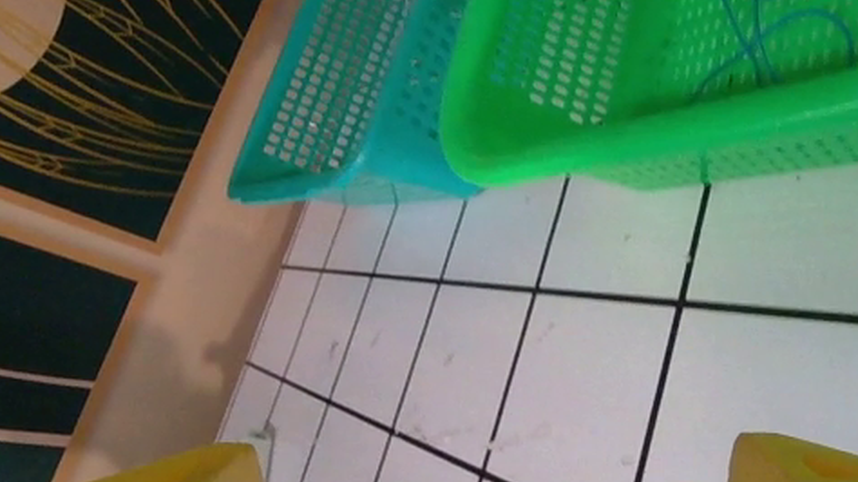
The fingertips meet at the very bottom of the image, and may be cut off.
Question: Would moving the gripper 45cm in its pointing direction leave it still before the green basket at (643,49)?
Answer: No.

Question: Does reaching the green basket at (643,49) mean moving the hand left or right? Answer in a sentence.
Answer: With respect to the fingers, the green basket at (643,49) is located on the right.

